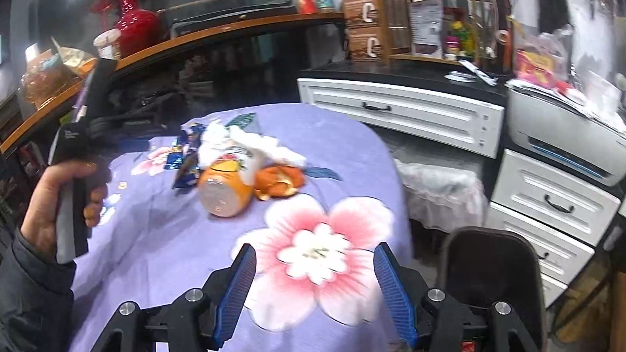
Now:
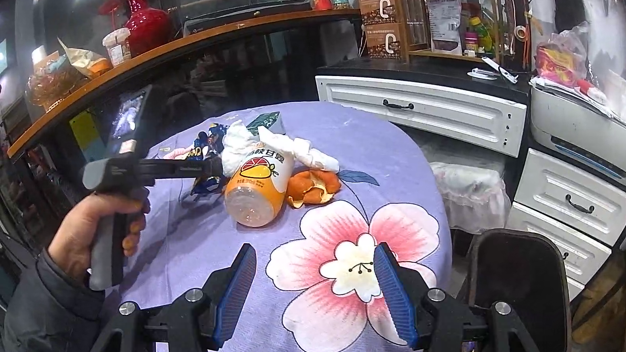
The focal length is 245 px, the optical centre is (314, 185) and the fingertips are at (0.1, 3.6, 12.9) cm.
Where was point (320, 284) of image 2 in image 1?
[278, 268]
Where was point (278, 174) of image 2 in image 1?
[246, 168]
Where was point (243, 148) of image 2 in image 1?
[219, 144]
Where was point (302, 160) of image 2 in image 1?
[270, 156]
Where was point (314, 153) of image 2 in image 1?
[282, 150]
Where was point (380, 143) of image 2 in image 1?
[349, 142]
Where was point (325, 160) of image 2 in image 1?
[292, 156]
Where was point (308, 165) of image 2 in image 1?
[276, 161]
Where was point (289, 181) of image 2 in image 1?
[257, 175]
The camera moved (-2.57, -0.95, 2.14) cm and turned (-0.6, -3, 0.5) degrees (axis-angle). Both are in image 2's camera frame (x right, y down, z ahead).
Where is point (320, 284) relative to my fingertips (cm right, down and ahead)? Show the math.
In image 1: (278, 268)
Lens distortion: too large to triangulate
Depth ~ 18.6 cm
Right of the camera ~ 0.5 cm
Down from the camera ~ 8.0 cm
From the fingertips = (right, down, depth) - fingertips = (0.5, 8.0, 18.6) - (0.1, 3.6, 12.9) = (0.4, 4.4, 5.7) cm
Between the fingers? no
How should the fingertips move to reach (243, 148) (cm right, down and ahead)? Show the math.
In image 1: (219, 144)
Lens distortion: too large to triangulate
Depth ~ 30.1 cm
Right of the camera ~ -9.1 cm
Down from the camera ~ -4.8 cm
From the fingertips = (right, down, depth) - fingertips = (-9.1, -4.8, 30.1) - (0.1, 3.6, 12.9) = (-9.2, -8.4, 17.2) cm
Between the fingers? no
